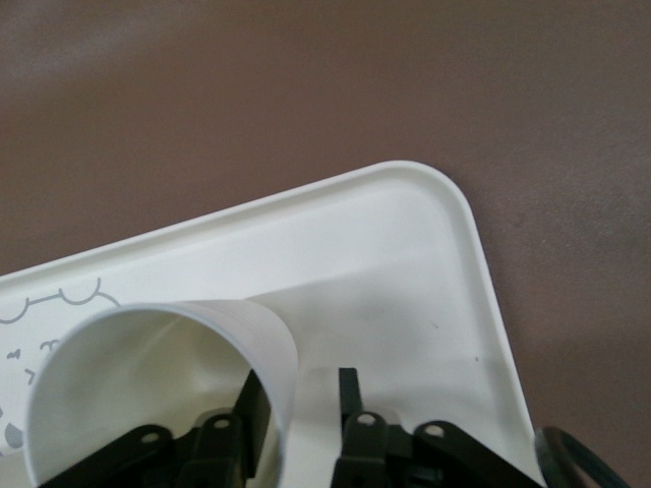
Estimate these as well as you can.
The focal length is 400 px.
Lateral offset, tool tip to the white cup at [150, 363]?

It comes to 6.7 centimetres left.

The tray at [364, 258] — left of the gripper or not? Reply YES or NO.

NO

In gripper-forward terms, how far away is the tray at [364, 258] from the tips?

Roughly 2.8 centimetres.

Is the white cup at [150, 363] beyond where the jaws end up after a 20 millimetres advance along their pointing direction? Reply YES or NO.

NO

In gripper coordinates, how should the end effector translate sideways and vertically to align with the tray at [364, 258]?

The gripper should go 2.8 centimetres right and 5.1 centimetres up.

